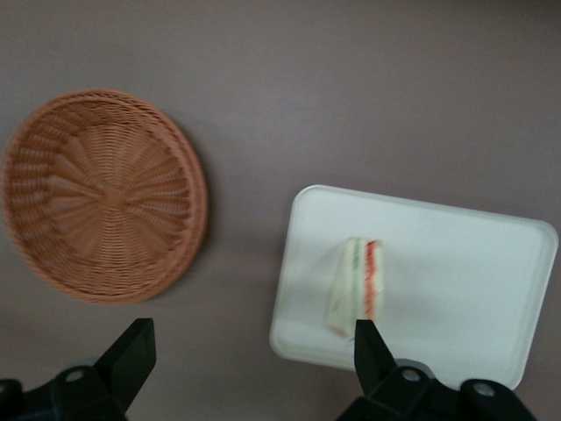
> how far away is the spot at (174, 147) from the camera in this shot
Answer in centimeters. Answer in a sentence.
The estimated depth of the spot at (174, 147) from the camera is 45.7 centimetres.
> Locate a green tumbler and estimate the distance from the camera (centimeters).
The camera can't see the green tumbler from here.
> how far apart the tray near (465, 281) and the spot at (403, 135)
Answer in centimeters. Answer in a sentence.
distance from the tray near (465, 281) to the spot at (403, 135) is roughly 23.3 centimetres
